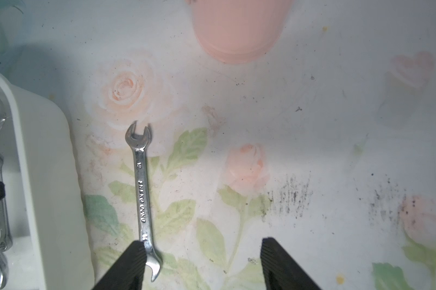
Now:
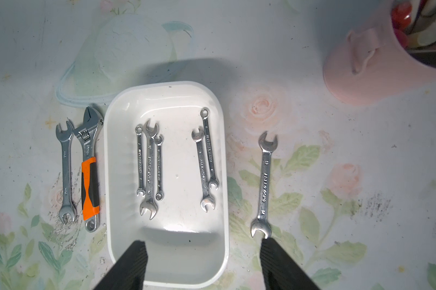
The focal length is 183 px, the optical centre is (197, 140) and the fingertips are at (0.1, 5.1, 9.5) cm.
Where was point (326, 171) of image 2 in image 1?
[220, 161]
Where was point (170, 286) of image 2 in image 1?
out of view
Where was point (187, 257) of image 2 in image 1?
out of view
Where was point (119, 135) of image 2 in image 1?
out of view
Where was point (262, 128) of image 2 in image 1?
[130, 118]
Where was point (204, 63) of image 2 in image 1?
[43, 45]
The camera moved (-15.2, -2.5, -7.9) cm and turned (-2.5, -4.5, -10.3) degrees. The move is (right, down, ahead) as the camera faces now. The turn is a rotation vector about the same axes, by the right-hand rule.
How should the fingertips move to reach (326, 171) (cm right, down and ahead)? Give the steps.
Same point in image 1: (220, 161)
Lens distortion: small
Corrected for the turn = (220, 161) rotated by (2.5, 4.5, 10.3) degrees = (231, 158)
Parallax in x = 231 − 326 = -95 px
Pixels from centre = 231 − 197 = 34 px
Depth = (focal length × move right − pixels from centre × move ahead) / parallax = (183 × (-15.2) − 34 × (-7.9)) / (-95) = (-2781.6 − (-268.6)) / (-95) = -2513 / (-95) = 26.5 cm
Right of the camera ≈ 18.8 cm
Down from the camera ≈ 4.1 cm
Offset = (right, down, depth) − fingertips = (18.8, 4.1, 26.5) − (0.1, 5.1, 9.5) = (18.7, -1.0, 17.0) cm
Is that point where the fingertips would close? no
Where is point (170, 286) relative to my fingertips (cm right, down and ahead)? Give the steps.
Same point in image 1: out of view, so can't triangulate
Estimated depth ≈ 23.5 cm
Right of the camera ≈ -3.4 cm
Down from the camera ≈ 17.4 cm
Offset = (right, down, depth) − fingertips = (-3.4, 17.4, 23.5) − (0.1, 5.1, 9.5) = (-3.5, 12.3, 14.0) cm
Is that point where the fingertips would close? no
